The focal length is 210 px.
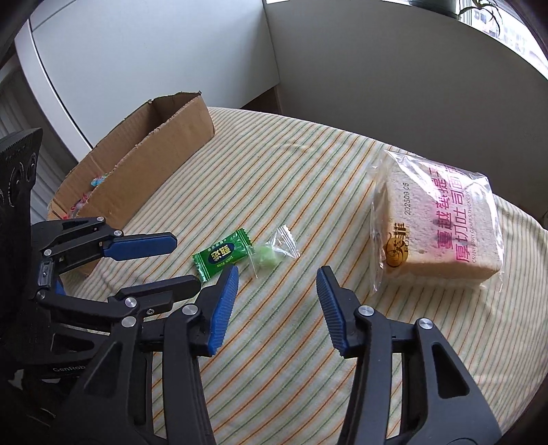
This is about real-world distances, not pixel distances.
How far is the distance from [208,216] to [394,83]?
0.582 metres

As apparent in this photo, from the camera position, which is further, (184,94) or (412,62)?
(412,62)

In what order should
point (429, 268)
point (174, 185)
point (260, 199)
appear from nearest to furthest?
1. point (429, 268)
2. point (260, 199)
3. point (174, 185)

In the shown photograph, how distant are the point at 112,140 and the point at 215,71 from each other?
0.339m

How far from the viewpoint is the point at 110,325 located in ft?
0.230

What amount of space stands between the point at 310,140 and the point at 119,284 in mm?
248

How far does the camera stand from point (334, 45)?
1.428 feet

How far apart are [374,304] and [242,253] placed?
0.100 metres

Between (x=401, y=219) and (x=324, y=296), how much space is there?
0.208ft

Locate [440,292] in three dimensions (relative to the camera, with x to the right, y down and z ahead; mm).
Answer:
(119, 54, 109)

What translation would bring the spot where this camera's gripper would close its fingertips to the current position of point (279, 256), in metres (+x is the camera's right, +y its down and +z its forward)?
(0.002, -0.008, 0.023)

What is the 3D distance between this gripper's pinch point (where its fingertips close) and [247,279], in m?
0.029

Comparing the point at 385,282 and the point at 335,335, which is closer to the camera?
the point at 335,335

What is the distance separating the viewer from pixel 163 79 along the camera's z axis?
13.89 inches

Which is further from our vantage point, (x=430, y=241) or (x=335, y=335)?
(x=430, y=241)

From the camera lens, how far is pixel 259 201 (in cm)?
18.4

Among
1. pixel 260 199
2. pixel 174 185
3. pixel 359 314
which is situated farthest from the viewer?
pixel 174 185

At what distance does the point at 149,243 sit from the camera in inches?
5.34

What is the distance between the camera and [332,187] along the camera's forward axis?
178 millimetres

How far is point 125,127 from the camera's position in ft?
0.882

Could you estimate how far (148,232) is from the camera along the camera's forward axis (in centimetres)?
18.8

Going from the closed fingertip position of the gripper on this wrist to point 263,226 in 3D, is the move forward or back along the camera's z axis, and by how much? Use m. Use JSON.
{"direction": "forward", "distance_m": 0.040}

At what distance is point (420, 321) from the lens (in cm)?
6.3

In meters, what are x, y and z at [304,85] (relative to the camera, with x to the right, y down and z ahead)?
(0.100, -0.443, 0.609)

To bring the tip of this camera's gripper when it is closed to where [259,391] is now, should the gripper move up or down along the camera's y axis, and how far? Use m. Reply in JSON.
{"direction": "down", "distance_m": 0.072}

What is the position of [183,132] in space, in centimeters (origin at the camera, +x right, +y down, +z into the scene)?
(-10.7, -9.7, 21.5)

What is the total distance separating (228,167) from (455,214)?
21.0 cm
